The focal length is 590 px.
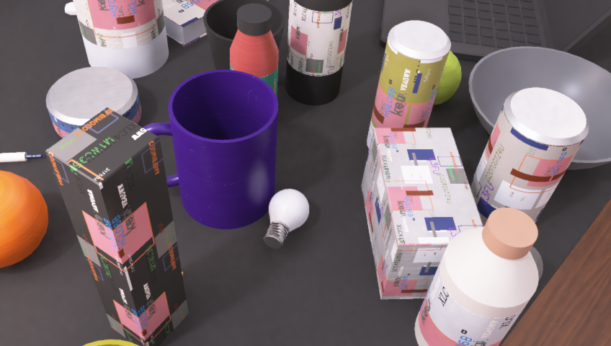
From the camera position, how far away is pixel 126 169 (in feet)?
0.99

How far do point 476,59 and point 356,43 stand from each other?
14.3cm

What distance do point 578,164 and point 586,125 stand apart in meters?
0.09

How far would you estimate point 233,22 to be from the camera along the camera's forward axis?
63.0 cm

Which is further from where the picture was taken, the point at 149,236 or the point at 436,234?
the point at 436,234

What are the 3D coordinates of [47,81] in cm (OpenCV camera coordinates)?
(-27.4, -9.7, 62.7)

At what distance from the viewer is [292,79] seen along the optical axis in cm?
61.7

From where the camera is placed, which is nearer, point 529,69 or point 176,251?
point 176,251

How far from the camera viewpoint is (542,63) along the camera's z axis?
645 mm

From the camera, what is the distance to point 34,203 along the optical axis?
455 mm

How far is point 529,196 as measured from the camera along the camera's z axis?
48.5cm

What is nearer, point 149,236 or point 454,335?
point 149,236

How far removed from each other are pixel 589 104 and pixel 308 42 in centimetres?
31.0

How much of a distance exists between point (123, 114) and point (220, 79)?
0.12 meters

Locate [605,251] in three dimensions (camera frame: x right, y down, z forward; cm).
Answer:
(86.9, 22.8, 170.9)

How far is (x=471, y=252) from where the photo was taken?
0.37 meters

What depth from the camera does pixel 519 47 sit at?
2.095 ft

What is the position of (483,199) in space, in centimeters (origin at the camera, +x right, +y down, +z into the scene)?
(15.4, 2.3, 51.3)

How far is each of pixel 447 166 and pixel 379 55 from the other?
0.852 feet

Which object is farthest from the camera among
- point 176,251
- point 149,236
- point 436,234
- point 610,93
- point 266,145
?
point 610,93

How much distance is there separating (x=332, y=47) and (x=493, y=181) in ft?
0.66

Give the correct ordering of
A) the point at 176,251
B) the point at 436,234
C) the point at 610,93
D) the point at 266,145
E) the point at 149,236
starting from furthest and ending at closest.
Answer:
1. the point at 610,93
2. the point at 266,145
3. the point at 436,234
4. the point at 176,251
5. the point at 149,236

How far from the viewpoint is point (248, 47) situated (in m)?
0.52
